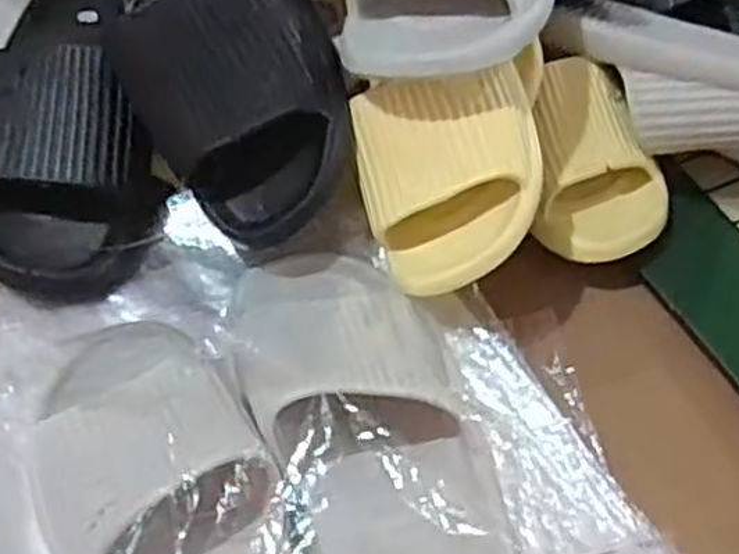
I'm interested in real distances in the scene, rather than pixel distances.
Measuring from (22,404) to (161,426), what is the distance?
0.316ft

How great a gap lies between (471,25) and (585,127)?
119 mm

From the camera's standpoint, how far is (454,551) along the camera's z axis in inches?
17.10

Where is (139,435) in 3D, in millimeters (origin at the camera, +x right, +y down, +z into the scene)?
(-109, 77, 443)

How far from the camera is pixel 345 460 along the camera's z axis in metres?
0.436

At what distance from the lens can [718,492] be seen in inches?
20.37

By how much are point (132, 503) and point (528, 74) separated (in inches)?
13.61

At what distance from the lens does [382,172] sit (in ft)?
1.767

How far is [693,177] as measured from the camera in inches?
25.65

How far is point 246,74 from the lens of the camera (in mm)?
531

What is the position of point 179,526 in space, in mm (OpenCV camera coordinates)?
(-84, 113, 408)

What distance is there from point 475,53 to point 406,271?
0.125m

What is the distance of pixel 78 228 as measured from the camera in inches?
22.37

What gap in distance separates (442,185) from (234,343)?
0.487 ft

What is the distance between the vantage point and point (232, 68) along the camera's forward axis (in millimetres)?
530

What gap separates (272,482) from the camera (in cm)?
42.5

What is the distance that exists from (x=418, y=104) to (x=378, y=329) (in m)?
0.130

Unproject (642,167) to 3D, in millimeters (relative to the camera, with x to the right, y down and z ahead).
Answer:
(180, -69, 611)
